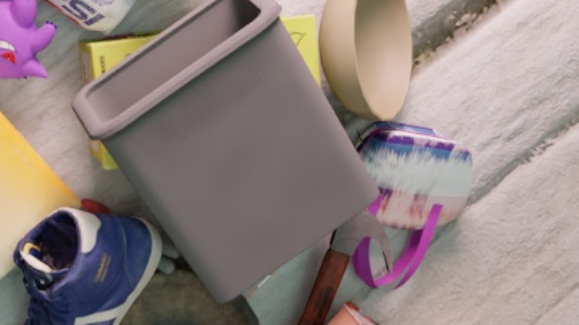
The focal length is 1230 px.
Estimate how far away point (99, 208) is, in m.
1.19
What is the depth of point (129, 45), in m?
1.14
